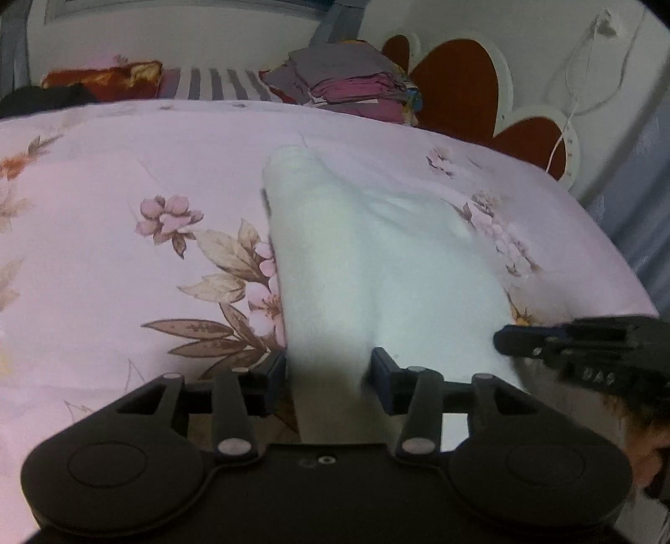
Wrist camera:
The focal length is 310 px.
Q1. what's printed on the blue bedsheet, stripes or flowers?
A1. Flowers, but the sheet is pale pink.

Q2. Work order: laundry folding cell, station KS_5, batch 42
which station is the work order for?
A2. Station KS_5

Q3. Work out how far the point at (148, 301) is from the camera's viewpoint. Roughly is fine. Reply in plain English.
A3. The camera is 16 cm from the point at (148, 301).

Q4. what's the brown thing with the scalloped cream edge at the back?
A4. It looks like the bed's headboard.

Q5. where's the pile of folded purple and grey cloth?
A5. It's at the far side of the bed, next to the headboard.

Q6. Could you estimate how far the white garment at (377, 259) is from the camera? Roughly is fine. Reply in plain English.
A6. Maybe 19 cm.

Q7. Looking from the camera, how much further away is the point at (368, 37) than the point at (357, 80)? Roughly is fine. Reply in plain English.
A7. Roughly 34 cm.

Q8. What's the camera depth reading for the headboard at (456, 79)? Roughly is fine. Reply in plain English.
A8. The depth is 117 cm.

